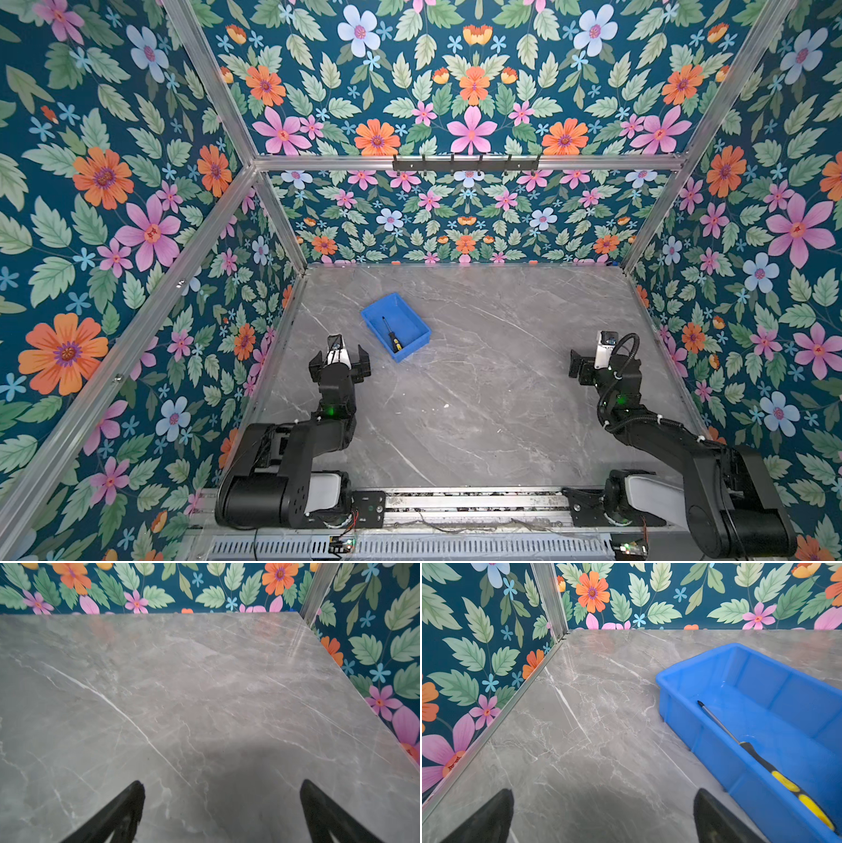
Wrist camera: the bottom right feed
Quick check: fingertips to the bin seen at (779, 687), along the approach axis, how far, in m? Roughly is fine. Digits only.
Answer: 0.13
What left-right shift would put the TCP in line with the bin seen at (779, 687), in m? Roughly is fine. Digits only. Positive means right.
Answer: 0.21
